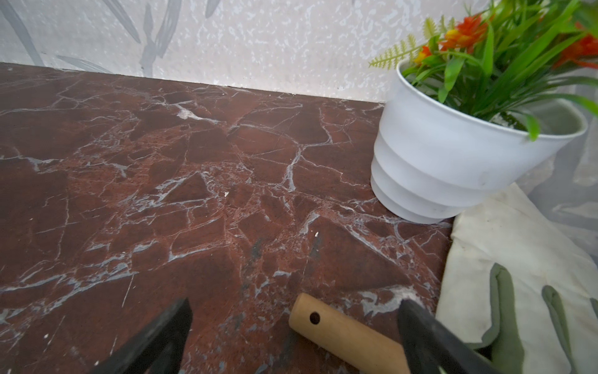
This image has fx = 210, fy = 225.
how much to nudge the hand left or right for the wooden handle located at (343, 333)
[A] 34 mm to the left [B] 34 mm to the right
B
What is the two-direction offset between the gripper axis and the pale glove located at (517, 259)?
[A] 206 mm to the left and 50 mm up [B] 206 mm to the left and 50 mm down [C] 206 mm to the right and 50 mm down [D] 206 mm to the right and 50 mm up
C
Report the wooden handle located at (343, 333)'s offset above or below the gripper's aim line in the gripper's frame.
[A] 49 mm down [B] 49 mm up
A
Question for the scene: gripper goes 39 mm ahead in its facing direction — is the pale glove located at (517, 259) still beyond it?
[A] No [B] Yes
B
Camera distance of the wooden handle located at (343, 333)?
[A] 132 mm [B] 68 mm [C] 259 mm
A
